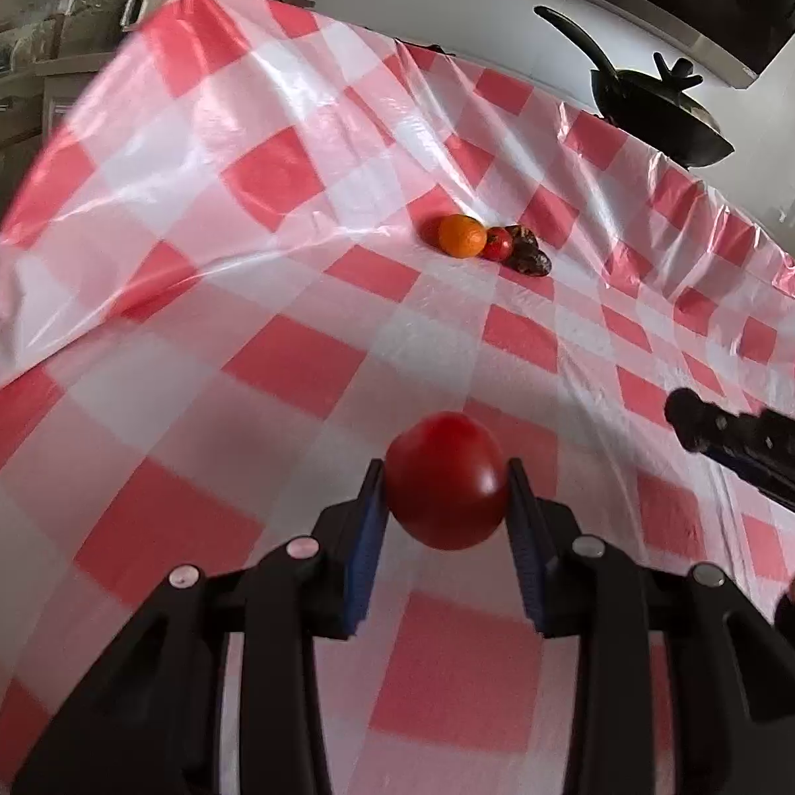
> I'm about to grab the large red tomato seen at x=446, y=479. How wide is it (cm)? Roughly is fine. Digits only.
3
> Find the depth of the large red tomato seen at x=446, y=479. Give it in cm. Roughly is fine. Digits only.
10
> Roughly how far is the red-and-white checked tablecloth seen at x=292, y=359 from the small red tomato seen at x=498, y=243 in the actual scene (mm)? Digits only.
229
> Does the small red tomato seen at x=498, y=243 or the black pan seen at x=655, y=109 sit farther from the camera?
black pan
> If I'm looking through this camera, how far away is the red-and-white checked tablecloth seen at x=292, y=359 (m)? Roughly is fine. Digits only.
0.19
